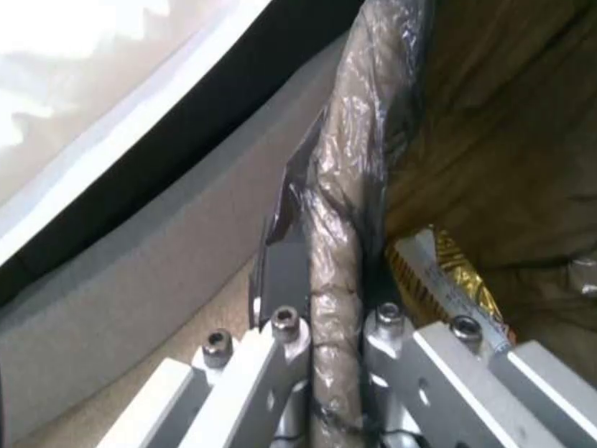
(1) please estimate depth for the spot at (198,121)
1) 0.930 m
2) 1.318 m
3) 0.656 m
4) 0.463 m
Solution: 4
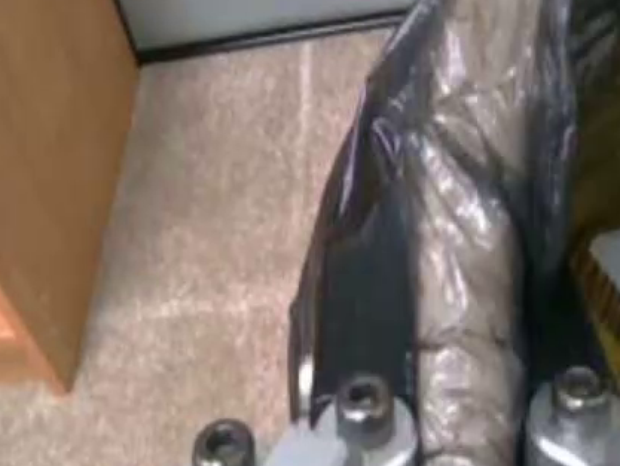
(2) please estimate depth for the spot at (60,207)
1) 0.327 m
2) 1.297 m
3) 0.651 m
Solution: 3
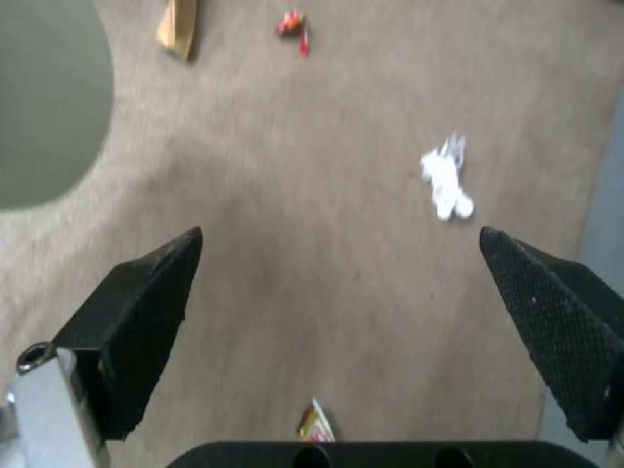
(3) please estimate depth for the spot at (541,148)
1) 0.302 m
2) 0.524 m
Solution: 2
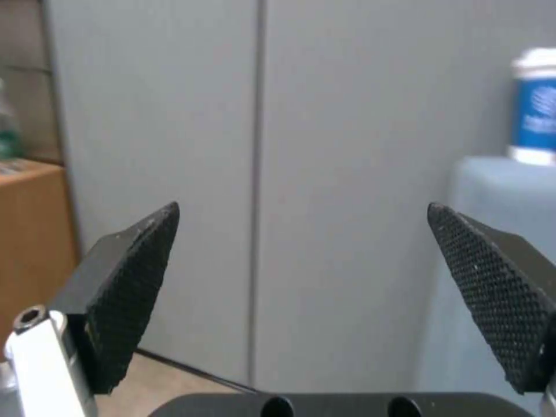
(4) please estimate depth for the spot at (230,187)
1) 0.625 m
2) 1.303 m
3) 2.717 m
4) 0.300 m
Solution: 1
